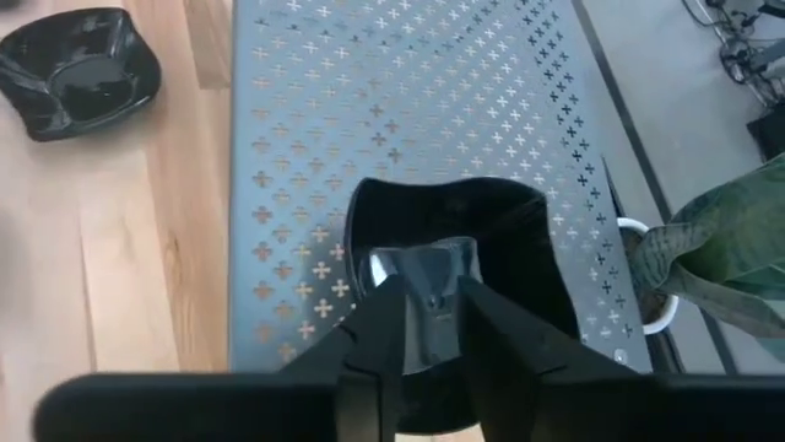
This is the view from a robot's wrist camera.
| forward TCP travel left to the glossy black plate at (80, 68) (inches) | 7.5 |
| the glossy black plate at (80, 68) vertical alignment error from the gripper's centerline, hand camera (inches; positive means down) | -2.3 |
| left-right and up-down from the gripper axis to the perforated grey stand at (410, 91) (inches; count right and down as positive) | -0.1, -1.8 |
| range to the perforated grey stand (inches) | 8.4 |
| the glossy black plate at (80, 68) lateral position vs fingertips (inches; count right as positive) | -8.8 |
